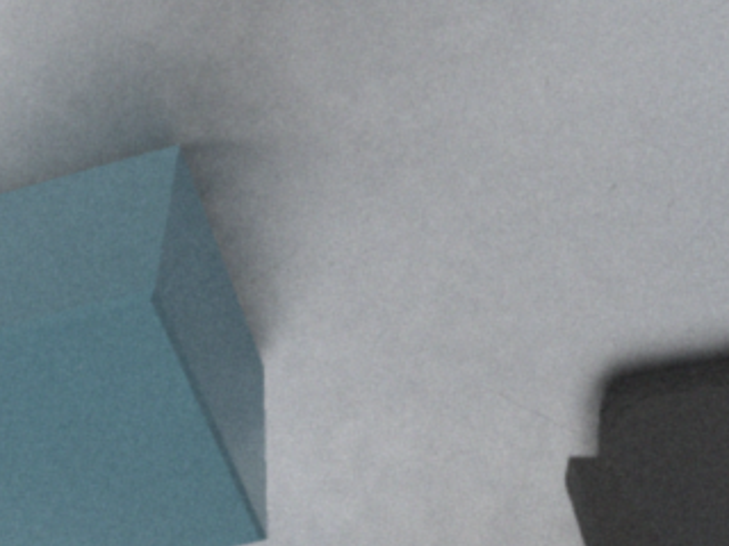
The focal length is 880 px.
camera depth of the block at x=60, y=381 = 13.7 cm
deeper of pixel x=167, y=508 and pixel x=440, y=522 = pixel x=440, y=522
depth at pixel x=295, y=501 = 23.5 cm
depth to pixel x=721, y=194 = 20.1 cm
d(pixel x=456, y=12, the block at x=60, y=381) = 10.0 cm
pixel x=44, y=483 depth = 14.7 cm
pixel x=456, y=12 range from camera = 17.4 cm
